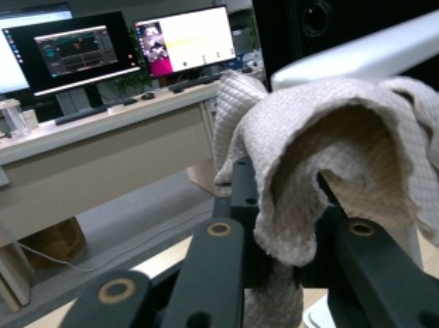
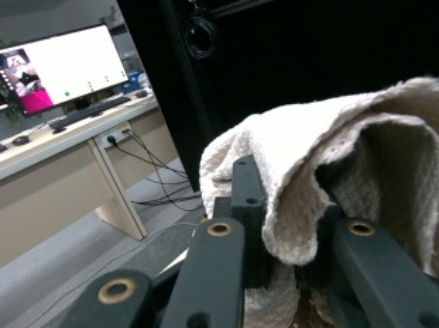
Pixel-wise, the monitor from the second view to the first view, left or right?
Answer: Right.
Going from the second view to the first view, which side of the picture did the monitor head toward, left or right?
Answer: Right.
